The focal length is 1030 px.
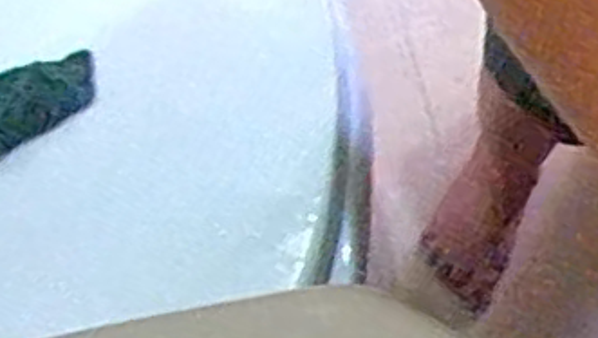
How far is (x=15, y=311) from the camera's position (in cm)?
74.6

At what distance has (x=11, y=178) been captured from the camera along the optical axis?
663 mm

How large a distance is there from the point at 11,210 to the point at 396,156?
47.1 cm

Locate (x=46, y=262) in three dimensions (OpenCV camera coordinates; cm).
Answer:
(-17.6, 6.6, 72.9)

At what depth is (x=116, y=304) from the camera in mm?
787

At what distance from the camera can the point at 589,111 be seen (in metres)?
0.290

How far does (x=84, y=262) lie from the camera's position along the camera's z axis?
29.49 inches

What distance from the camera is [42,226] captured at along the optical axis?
70.2 centimetres

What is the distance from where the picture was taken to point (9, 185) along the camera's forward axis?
0.664 m

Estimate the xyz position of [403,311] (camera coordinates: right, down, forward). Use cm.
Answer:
(3.0, 4.1, 29.5)

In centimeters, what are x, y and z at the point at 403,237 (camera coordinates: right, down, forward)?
(11.0, 7.2, 107.3)

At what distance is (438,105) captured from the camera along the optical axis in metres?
1.067

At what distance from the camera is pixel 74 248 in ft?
2.409
